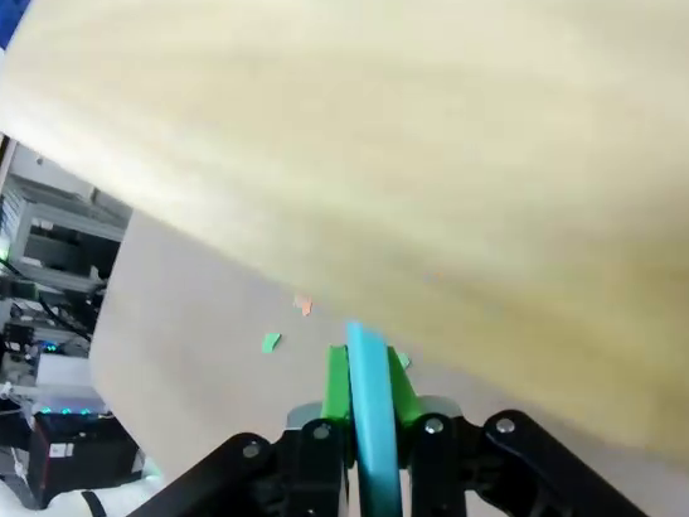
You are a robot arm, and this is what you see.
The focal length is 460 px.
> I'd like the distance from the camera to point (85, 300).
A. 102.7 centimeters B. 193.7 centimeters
B
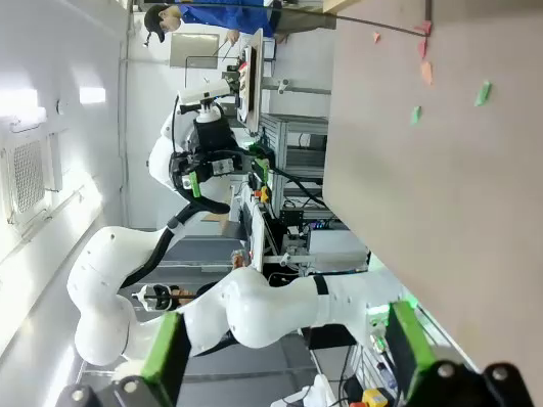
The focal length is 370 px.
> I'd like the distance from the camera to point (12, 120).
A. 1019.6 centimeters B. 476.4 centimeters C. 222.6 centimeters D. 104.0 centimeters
C
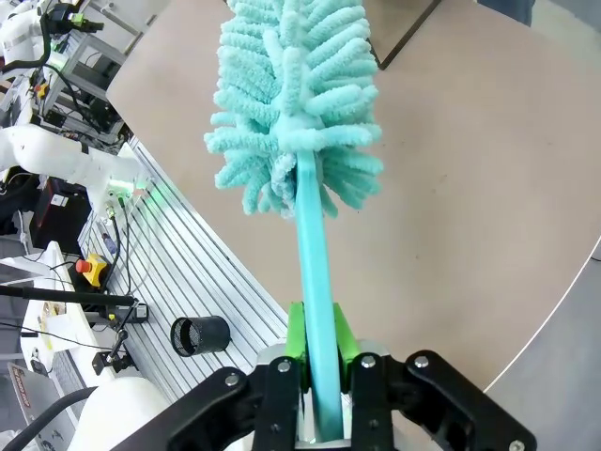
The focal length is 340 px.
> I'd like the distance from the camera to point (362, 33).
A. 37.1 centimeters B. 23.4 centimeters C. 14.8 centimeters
C
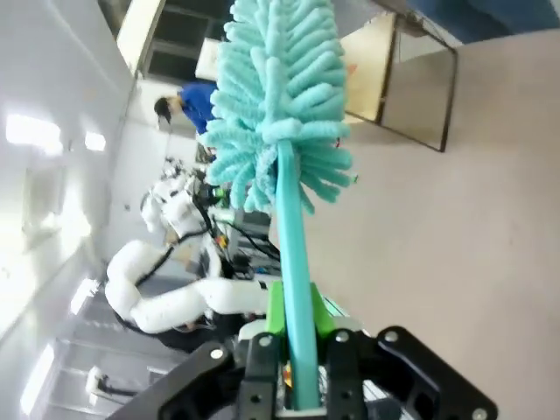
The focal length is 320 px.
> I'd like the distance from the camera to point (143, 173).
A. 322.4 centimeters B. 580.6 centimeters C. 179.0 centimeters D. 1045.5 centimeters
B
